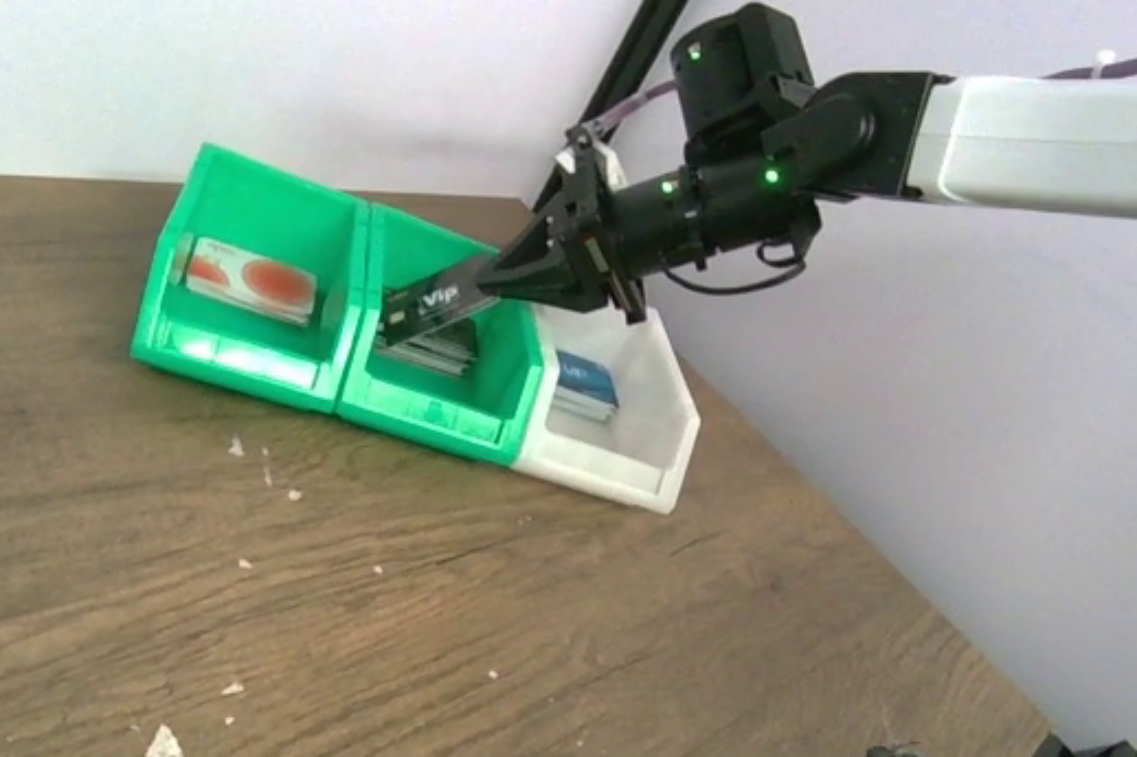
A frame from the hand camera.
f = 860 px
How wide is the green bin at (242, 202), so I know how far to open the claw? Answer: My estimate is 120 millimetres.
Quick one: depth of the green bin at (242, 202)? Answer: I'd say 603 millimetres.
